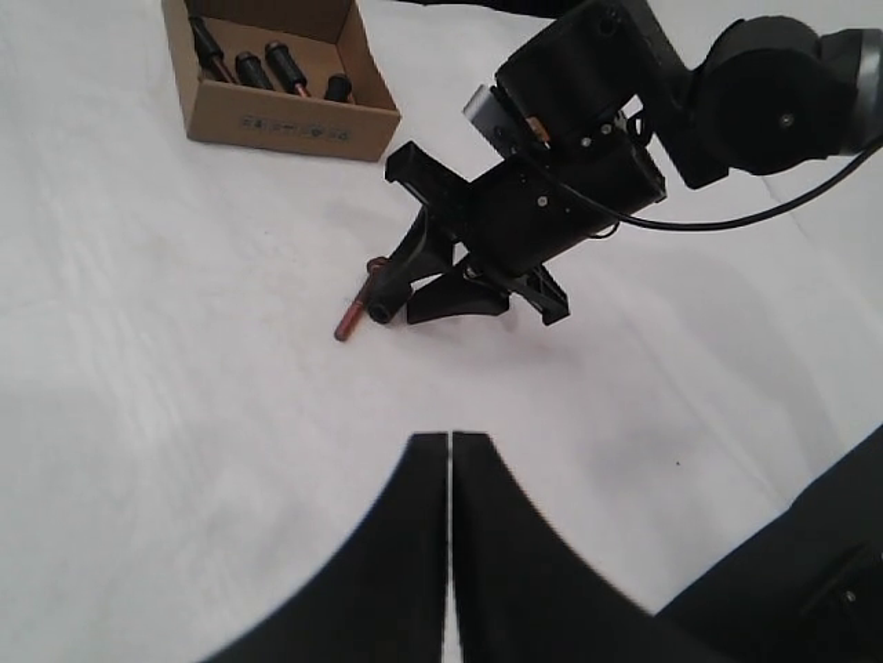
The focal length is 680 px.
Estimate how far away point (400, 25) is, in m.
0.68
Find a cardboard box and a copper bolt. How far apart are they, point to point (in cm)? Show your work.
Cardboard box: pixel (323, 31), depth ≈ 59.3 cm
Copper bolt: pixel (353, 314), depth ≈ 44.2 cm
Difference in the image plane ≈ 24.6 cm
Depth difference = 59.3 - 44.2 = 15.1 cm
Total distance = sqrt(difference in the image plane^2 + depth difference^2) = sqrt(24.6^2 + 15.1^2) = 28.9 cm
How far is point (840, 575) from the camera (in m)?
0.51
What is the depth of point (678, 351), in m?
0.59
